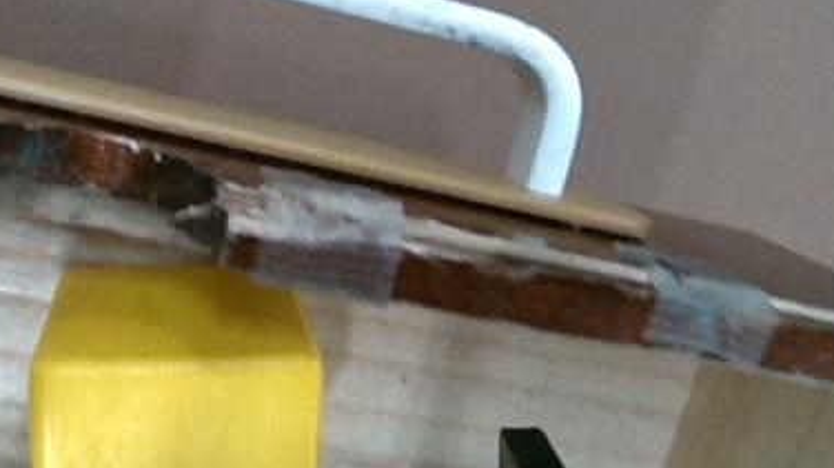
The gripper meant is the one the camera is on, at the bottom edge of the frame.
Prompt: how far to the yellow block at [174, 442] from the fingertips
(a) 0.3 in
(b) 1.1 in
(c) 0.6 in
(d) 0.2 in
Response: (b)

